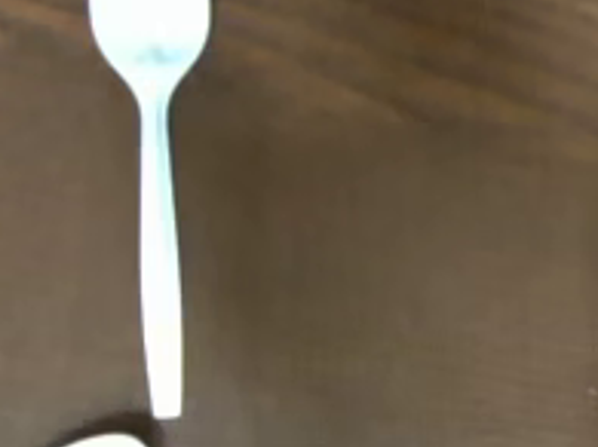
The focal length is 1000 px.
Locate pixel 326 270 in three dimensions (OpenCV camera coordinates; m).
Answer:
(0.010, 0.016, 0.334)

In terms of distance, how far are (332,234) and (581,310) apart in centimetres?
9.0

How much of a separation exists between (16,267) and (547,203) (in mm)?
175

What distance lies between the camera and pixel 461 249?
1.110 ft

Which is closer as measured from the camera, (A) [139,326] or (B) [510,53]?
(A) [139,326]

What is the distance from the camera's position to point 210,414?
0.322m

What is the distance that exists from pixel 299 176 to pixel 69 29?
8.8cm

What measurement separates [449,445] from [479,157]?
0.329 ft

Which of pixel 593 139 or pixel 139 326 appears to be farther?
pixel 593 139

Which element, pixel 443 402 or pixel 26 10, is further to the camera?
pixel 26 10

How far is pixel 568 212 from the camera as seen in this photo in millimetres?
344

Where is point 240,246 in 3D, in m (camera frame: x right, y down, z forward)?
(-0.017, 0.008, 0.335)

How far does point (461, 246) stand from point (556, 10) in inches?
3.85

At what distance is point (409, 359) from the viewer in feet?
1.079

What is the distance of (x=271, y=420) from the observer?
0.322 m

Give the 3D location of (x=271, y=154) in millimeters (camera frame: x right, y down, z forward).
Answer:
(-7, -23, 343)

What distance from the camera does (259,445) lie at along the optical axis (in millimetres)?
320

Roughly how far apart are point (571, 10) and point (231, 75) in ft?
0.414

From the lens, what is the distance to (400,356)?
329mm

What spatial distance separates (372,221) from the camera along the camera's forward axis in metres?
0.339

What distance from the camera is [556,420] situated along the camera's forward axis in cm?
32.6
